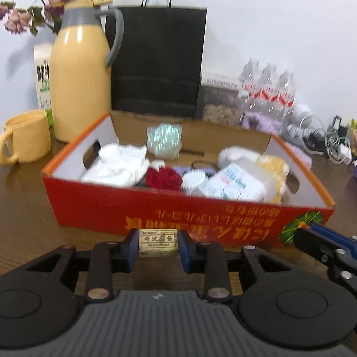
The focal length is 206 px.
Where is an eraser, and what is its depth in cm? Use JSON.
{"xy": [158, 243], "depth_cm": 12.8}
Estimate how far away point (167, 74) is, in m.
0.467
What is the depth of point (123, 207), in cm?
19.3
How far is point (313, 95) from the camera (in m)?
0.526
